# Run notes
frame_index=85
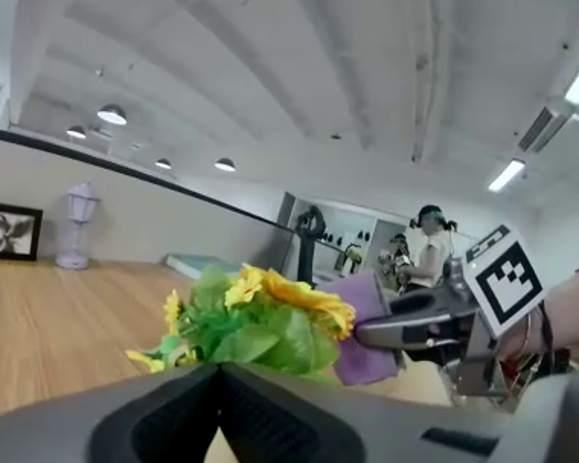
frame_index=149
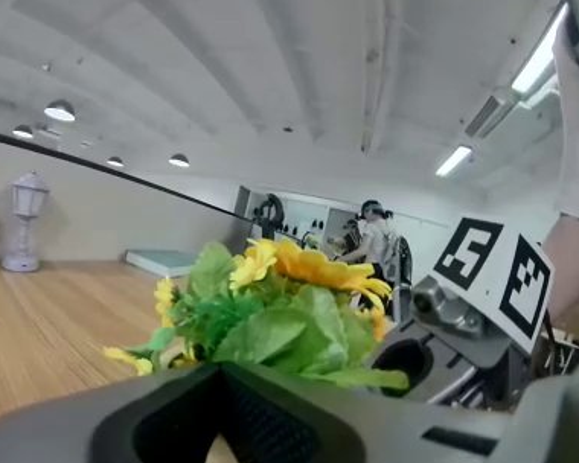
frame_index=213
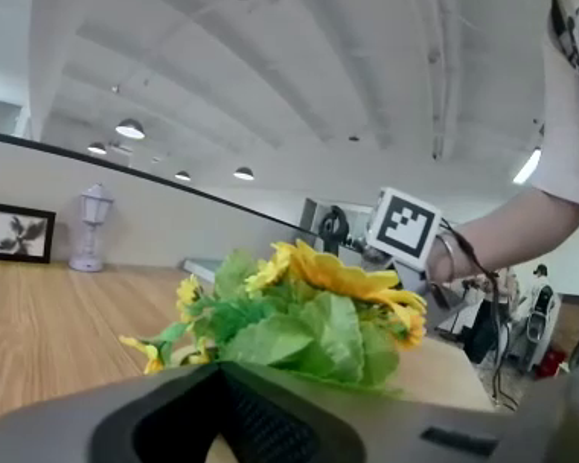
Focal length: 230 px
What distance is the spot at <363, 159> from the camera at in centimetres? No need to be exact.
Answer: The depth is 521 cm.
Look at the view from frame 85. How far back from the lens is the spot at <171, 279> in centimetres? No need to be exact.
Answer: Depth: 52 cm.
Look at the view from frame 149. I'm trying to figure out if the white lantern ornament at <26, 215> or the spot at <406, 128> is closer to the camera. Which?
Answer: The white lantern ornament at <26, 215>, I think.
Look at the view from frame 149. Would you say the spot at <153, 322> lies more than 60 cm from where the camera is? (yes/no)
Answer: no
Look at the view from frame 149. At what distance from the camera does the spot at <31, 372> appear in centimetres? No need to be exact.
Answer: Maybe 9 cm.
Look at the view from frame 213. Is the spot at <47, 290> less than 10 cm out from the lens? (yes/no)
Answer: no
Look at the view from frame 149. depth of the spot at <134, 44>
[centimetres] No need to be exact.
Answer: Roughly 241 cm from the viewpoint.
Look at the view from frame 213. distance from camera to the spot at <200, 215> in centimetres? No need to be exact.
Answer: Estimated at 67 cm.
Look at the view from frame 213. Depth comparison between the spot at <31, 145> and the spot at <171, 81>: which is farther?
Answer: The spot at <171, 81> is further.
